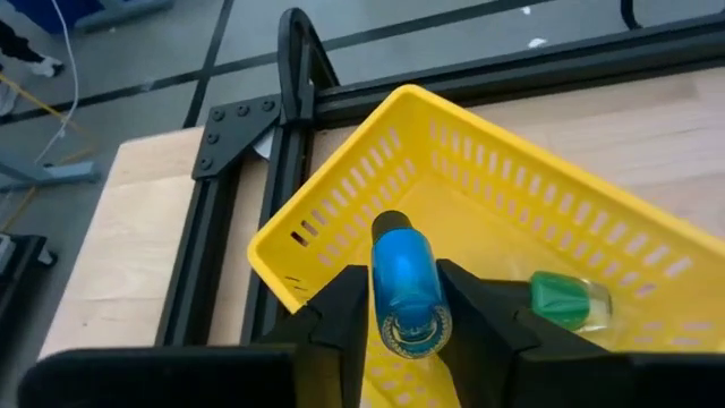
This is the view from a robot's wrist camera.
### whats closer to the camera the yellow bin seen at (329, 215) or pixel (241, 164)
yellow bin seen at (329, 215)

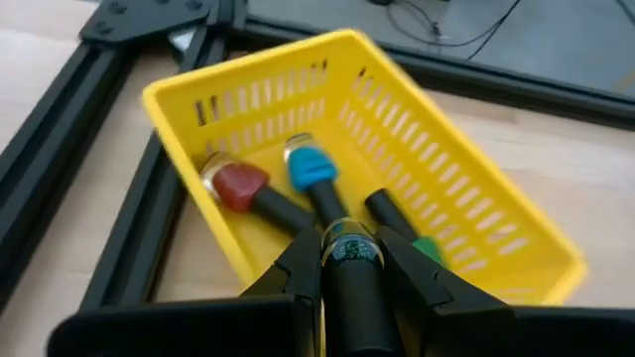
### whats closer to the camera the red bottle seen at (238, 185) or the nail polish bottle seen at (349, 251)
nail polish bottle

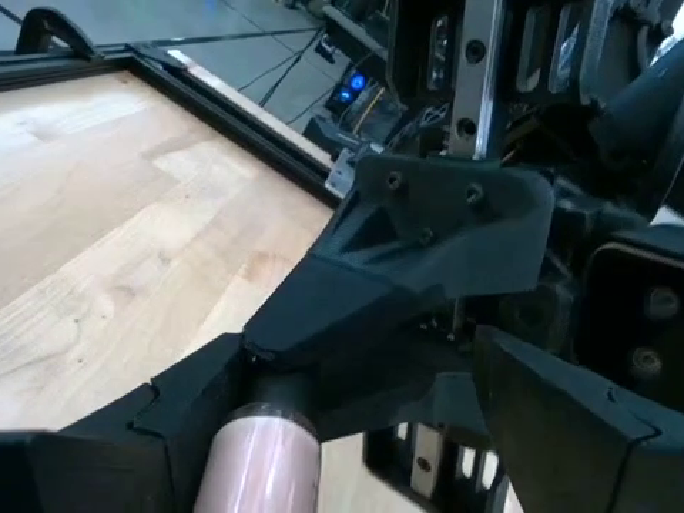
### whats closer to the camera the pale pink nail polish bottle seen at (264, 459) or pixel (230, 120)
pale pink nail polish bottle seen at (264, 459)

